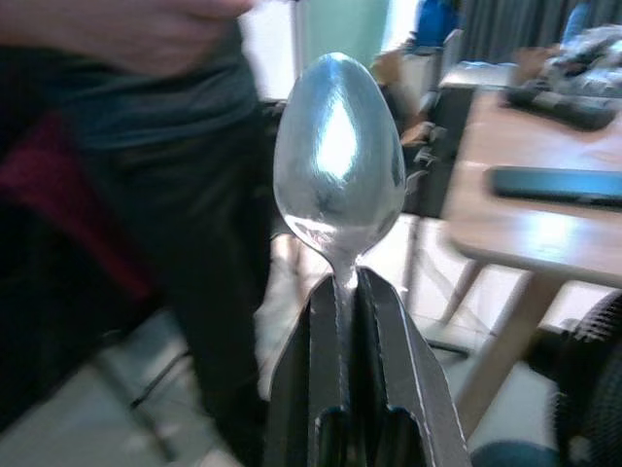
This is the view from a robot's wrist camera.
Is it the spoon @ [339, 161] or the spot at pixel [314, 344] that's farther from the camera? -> The spoon @ [339, 161]
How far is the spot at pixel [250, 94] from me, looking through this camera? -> Around 60.4 cm
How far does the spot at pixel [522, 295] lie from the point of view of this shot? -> Around 51.4 cm
